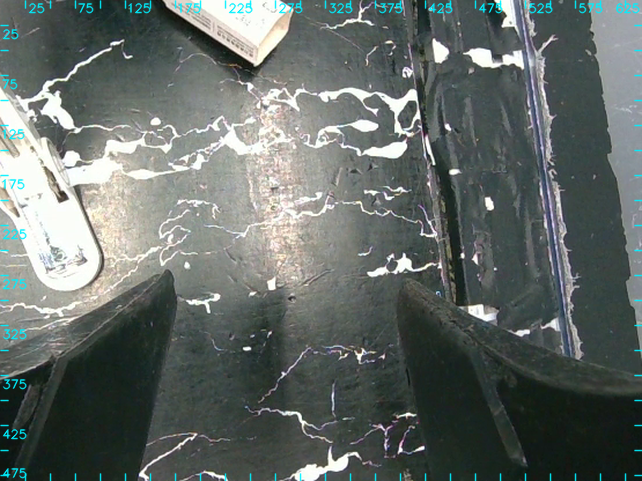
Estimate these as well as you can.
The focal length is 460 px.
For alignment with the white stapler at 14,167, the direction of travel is left.
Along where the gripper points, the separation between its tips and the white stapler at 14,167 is 0.059m.
